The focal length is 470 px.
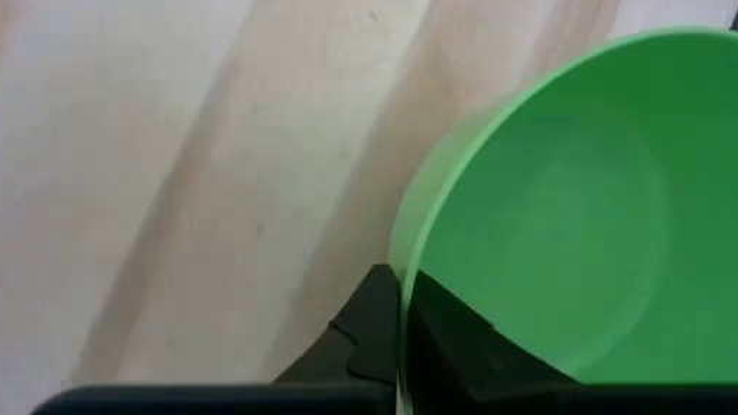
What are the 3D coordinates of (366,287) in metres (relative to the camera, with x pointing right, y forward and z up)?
(-0.001, 0.094, -0.016)

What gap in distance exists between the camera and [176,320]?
147 millimetres

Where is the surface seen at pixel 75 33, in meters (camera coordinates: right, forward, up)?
(-0.084, 0.129, 0.049)

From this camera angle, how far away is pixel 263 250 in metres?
0.16

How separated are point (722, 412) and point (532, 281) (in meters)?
0.13

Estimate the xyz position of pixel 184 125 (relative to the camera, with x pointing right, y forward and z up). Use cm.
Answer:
(-5.9, 14.6, 2.6)

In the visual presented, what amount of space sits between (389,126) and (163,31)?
0.265 ft

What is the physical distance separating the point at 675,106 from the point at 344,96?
10.3cm

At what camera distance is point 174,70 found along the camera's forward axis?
14.4cm

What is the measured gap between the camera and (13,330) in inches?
4.90

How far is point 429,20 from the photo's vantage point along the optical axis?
171 millimetres

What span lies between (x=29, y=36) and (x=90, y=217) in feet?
0.17

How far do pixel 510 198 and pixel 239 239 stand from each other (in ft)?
0.30

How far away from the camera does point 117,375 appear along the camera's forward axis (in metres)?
0.14

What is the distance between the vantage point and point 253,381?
16.1 centimetres

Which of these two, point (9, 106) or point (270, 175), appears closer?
point (9, 106)

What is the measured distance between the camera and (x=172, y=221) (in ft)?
0.48

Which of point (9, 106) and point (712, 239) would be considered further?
point (712, 239)

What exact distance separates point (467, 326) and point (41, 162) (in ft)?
0.40

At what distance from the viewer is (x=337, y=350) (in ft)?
0.22

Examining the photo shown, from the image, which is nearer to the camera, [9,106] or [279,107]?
[9,106]
